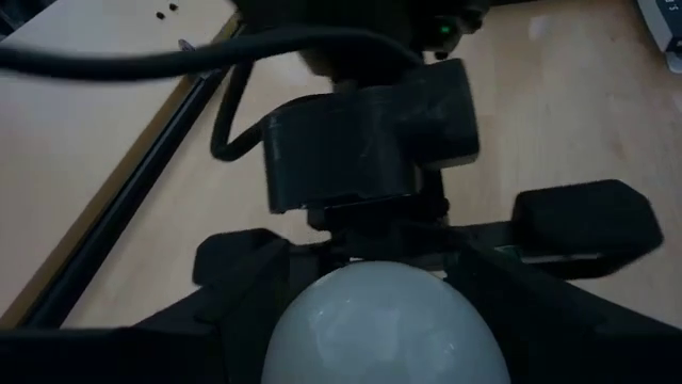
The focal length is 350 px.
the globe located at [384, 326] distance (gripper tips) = 0.04 metres.
